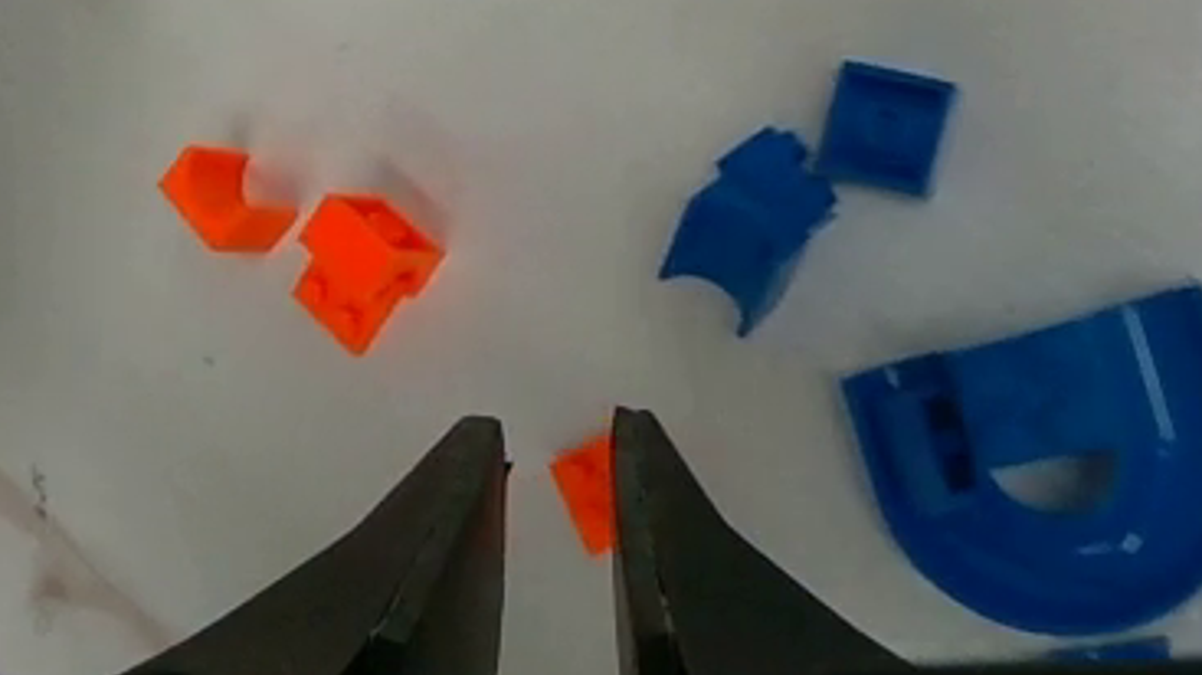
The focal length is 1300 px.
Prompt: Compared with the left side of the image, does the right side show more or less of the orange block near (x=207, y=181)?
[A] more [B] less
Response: [B]

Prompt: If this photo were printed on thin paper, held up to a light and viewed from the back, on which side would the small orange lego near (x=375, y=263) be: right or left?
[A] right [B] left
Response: [A]

